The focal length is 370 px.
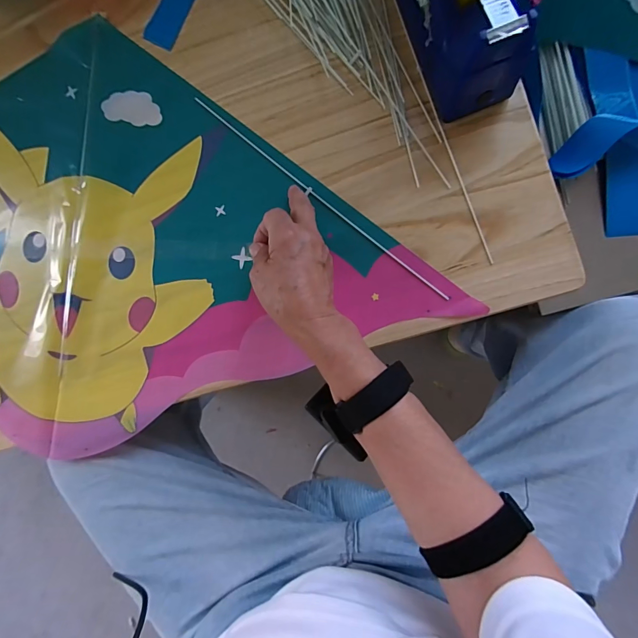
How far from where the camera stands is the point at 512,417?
0.386 m

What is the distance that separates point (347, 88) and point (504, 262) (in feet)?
0.803

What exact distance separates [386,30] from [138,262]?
1.207 ft

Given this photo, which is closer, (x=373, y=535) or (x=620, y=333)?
(x=620, y=333)

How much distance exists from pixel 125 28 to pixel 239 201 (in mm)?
247

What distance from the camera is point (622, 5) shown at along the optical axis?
1.216 feet

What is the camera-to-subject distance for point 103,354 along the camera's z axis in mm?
429

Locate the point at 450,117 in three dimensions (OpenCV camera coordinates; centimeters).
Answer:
(13.1, -20.1, 36.9)

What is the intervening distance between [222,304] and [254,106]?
22.3cm

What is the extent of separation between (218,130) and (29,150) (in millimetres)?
239

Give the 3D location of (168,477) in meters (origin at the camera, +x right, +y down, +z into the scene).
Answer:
(-0.178, 0.186, 0.434)

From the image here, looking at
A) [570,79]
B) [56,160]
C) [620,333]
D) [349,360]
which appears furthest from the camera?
[56,160]

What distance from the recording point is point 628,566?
2.868 ft

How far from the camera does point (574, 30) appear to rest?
384mm

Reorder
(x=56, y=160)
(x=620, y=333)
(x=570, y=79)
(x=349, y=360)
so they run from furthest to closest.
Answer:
1. (x=56, y=160)
2. (x=570, y=79)
3. (x=620, y=333)
4. (x=349, y=360)

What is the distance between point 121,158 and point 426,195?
347 millimetres

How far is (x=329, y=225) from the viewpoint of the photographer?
397mm

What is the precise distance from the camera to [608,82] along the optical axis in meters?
0.387

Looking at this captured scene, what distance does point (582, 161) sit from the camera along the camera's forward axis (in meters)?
0.382

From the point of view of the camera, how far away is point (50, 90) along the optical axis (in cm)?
43.9

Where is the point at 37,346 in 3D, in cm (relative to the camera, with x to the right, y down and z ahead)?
(-33.6, 3.2, 44.1)

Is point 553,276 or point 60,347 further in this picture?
point 60,347

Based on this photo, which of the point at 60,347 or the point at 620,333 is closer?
the point at 620,333
